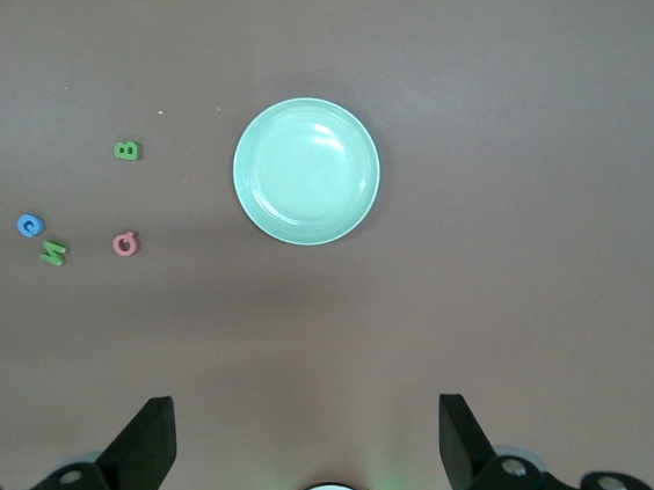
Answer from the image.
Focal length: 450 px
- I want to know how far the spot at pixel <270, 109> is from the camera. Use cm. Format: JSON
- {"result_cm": 59.2}
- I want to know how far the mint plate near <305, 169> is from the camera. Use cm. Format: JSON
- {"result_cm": 62.6}
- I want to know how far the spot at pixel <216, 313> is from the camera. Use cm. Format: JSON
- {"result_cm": 67.9}
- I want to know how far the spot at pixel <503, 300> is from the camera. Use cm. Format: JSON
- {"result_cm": 65.7}
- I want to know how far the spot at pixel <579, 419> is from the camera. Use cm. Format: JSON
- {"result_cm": 69.2}
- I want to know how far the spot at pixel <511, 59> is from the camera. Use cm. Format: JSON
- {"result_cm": 58.9}
